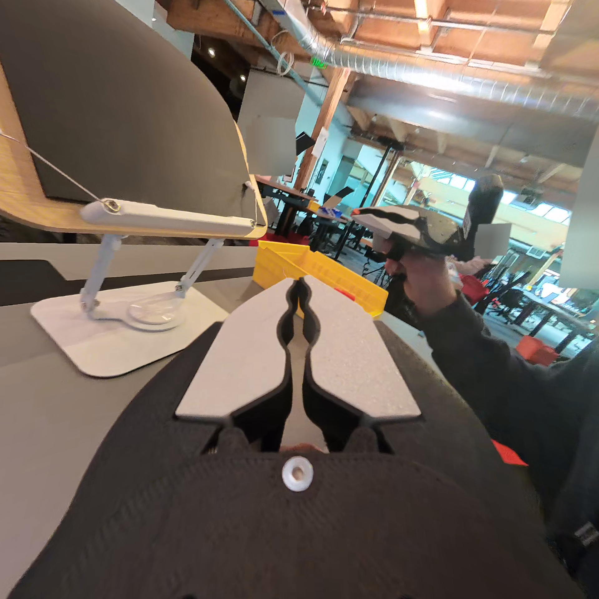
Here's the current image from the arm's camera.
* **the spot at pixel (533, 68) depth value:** 113.1 inches
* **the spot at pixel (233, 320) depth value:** 3.7 inches
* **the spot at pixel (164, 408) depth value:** 2.5 inches
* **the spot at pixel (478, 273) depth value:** 102.5 inches
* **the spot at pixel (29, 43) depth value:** 8.1 inches
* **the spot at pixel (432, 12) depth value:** 113.2 inches
